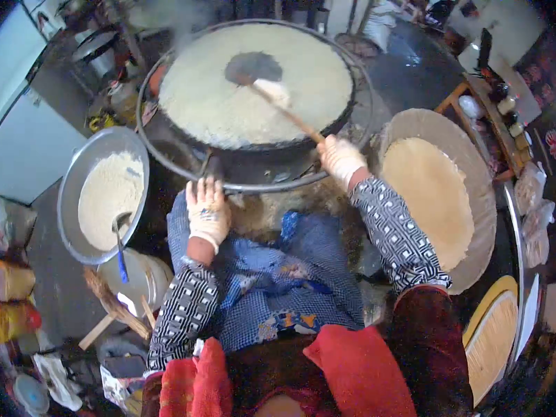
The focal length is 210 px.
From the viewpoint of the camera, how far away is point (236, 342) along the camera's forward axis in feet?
1.06

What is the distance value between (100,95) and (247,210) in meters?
1.11

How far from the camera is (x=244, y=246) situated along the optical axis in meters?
0.58

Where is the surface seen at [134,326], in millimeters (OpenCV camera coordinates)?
(-446, 371, 480)

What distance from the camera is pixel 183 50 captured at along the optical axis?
54.8 centimetres

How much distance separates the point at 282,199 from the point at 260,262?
0.50 meters

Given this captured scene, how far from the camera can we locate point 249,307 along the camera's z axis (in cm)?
39.9

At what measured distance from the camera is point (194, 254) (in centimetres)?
37.8

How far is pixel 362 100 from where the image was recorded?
3.737 feet

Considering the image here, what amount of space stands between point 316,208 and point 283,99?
610 mm

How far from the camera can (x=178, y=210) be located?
1.646 ft

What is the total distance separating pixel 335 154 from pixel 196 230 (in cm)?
32.4

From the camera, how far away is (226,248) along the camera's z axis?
1.837ft

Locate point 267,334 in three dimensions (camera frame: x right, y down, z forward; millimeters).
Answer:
(-18, 221, 326)

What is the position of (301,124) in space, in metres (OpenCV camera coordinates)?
(0.060, -0.211, 0.508)

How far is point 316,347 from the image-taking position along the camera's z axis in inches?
8.43
